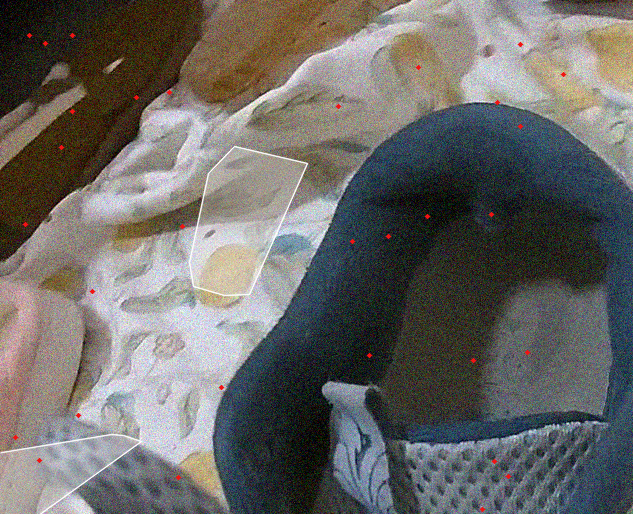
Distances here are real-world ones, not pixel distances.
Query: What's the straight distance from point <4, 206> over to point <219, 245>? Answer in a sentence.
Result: The actual distance between point <4, 206> and point <219, 245> is close to 167 mm.
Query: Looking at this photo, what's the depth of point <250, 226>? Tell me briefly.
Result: The camera is separated from point <250, 226> by 296 mm.
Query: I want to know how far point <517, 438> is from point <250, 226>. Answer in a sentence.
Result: A straight line from point <517, 438> to point <250, 226> would be 221 mm long.
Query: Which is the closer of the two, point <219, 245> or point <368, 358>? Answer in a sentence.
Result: Out of point <219, 245> and point <368, 358>, closest to the camera is point <368, 358>.
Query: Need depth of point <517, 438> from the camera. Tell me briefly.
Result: The camera is separated from point <517, 438> by 87 mm.
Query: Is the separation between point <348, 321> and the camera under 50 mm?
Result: no
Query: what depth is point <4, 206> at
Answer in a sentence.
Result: The distance between the camera and point <4, 206> comes out to 371 mm.
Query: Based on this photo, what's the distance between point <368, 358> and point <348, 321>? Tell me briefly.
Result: The 3D distance between point <368, 358> and point <348, 321> comes to 8 mm.
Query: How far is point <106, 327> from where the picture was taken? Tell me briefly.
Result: The picture puts point <106, 327> at a depth of 326 mm.
